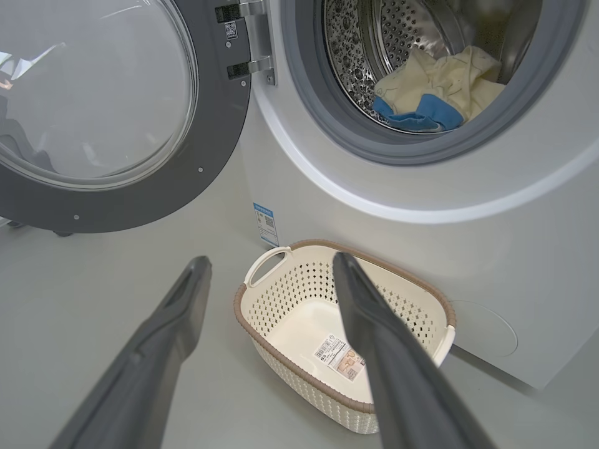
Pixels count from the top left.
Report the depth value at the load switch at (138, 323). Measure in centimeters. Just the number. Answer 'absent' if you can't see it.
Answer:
absent
Give the pixel coordinates of the washing machine. Answer 'absent' if you can't see it.
Answer:
(560, 206)
